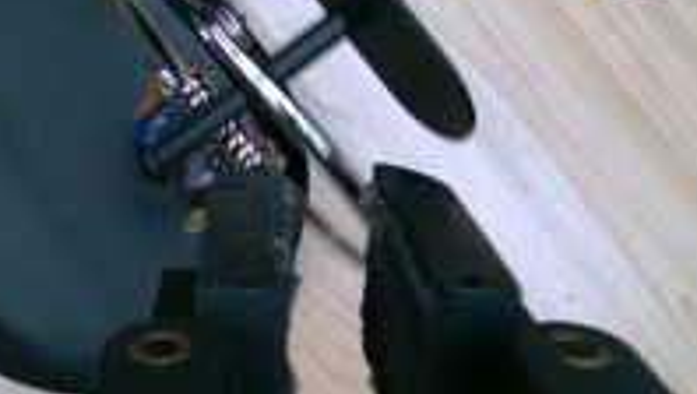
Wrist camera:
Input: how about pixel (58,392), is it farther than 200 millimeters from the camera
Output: yes
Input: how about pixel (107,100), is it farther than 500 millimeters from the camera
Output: no
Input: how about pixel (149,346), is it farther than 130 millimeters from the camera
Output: no
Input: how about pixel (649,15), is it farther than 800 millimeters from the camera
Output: no
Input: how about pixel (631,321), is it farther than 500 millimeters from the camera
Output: no
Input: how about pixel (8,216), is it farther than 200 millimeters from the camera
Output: yes
